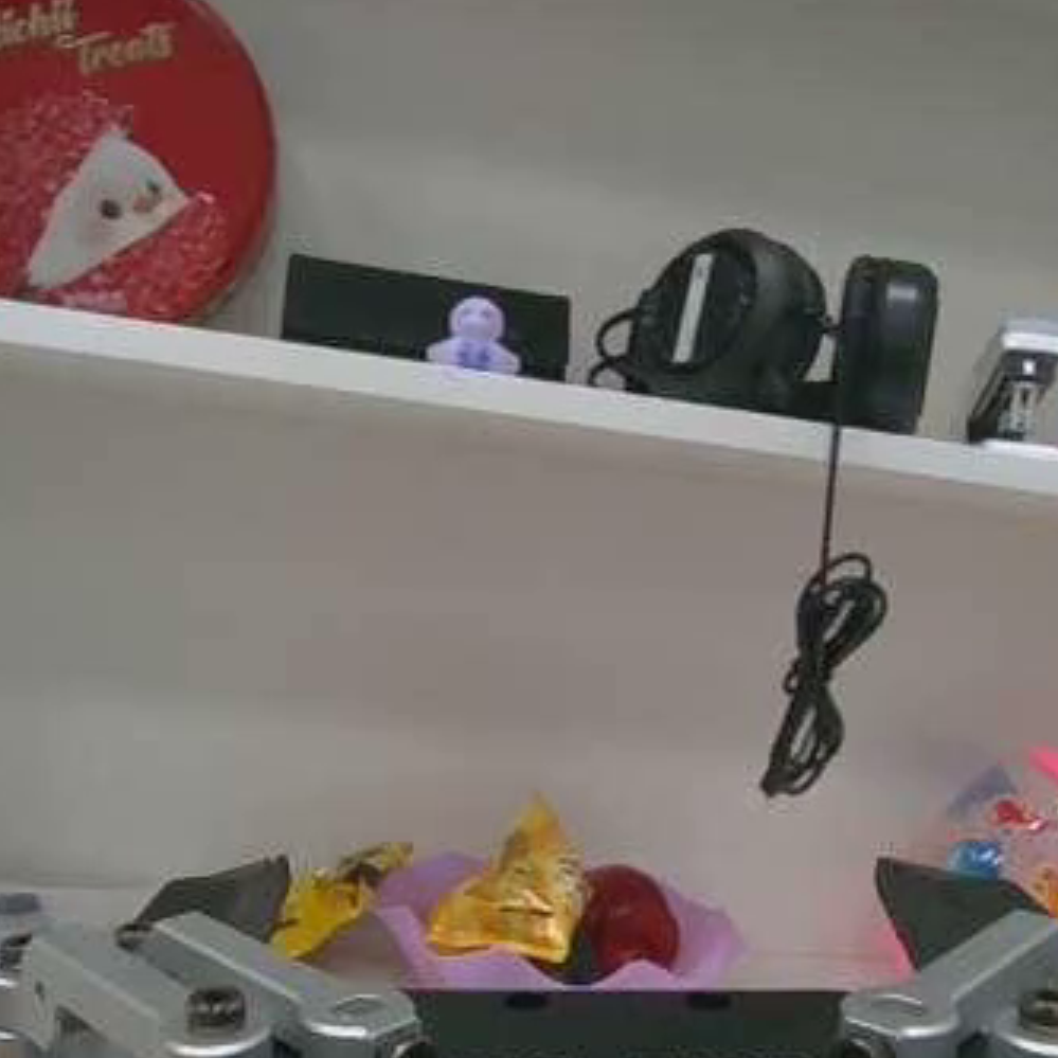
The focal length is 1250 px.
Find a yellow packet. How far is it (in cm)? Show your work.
Position in the image: (522, 907)
Edge pixels: (488, 872), (571, 946)
Apparent size = sqrt((571 - 488)^2 + (946 - 872)^2) = 111 px
Physical size ≈ 5.6 cm
Distance from the camera = focal length * physical size / apparent size = 1250 * 5.6 / 111 = 63.1 cm
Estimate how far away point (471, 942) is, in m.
0.629
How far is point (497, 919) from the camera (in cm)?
62.2
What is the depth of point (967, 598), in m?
0.848
